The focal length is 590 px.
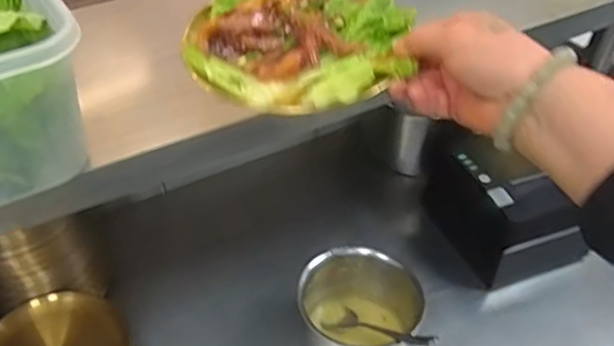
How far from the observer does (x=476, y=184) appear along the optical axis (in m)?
0.758

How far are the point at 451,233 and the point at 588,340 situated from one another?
0.680 ft

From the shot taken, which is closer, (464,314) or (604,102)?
(604,102)

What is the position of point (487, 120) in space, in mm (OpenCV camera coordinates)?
(114, -32, 389)

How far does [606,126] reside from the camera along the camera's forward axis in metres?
0.340

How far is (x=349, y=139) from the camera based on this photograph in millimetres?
931

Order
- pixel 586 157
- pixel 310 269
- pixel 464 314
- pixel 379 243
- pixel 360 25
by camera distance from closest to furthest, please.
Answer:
1. pixel 586 157
2. pixel 360 25
3. pixel 310 269
4. pixel 464 314
5. pixel 379 243

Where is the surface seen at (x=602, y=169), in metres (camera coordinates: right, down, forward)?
(0.162, -0.001, 0.341)

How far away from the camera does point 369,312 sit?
0.720 metres

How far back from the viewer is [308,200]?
2.937ft

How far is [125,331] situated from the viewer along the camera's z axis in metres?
0.628

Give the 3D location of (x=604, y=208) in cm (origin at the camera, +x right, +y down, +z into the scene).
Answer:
(16.6, 2.1, 34.4)

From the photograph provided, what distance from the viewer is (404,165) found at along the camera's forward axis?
0.959 metres

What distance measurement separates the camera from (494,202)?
0.738 m

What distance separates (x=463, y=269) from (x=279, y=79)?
49.4cm

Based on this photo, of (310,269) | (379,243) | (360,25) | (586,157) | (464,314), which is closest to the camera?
(586,157)

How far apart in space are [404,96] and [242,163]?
519 mm

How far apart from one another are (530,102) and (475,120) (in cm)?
4.6

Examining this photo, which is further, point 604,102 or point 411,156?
point 411,156

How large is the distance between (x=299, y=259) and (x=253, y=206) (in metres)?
0.108

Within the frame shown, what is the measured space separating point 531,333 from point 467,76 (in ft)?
1.589

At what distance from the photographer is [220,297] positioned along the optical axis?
2.421 feet

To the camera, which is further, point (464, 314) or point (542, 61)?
point (464, 314)
